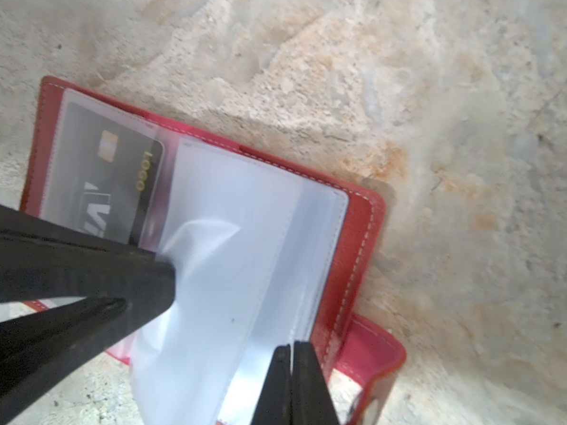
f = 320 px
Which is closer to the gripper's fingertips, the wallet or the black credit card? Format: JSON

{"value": "wallet"}

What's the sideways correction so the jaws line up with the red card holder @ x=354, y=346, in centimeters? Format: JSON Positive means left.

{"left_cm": -2.4}

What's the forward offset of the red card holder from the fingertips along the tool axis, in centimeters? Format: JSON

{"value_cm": 1.7}

